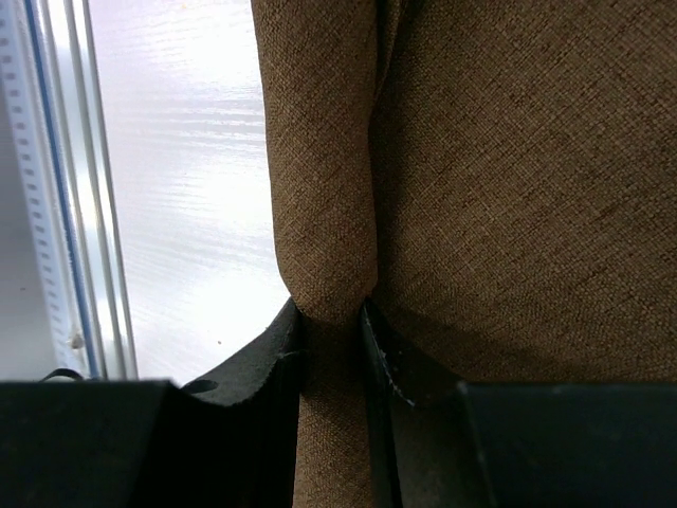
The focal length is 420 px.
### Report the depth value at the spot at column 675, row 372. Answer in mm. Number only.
97

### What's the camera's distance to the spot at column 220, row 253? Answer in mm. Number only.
198

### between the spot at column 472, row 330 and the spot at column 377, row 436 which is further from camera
spot at column 472, row 330

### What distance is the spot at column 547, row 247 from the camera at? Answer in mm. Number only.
107

